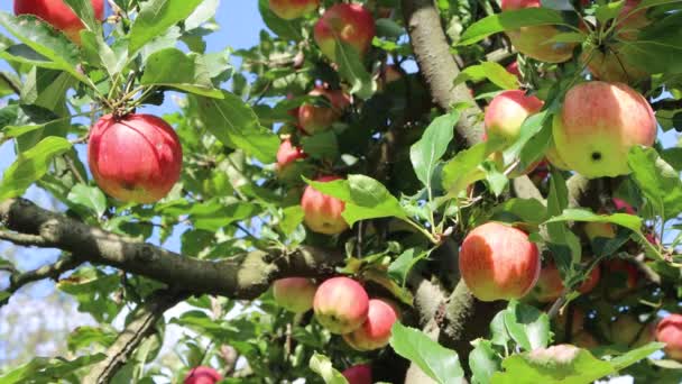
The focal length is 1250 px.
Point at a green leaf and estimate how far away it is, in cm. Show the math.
Location: (509, 23)
Edges: (462, 34), (560, 12)
Size in pixels = √((560 - 462)² + (34 - 12)²) = 100 px
Physical size ≈ 7.6 cm
Depth = focal length × physical size / size in pixels = 1250 × 7.6 / 100 = 95.0 cm
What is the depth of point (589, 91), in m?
0.92
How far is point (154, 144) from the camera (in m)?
1.03
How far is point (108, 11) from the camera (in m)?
1.13
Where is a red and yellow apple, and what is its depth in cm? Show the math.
Location: (602, 128)
Edges: (559, 155), (645, 99)
Size in pixels = √((645 - 559)² + (155 - 99)²) = 103 px
Physical size ≈ 7.5 cm
Depth = focal length × physical size / size in pixels = 1250 × 7.5 / 103 = 91.0 cm
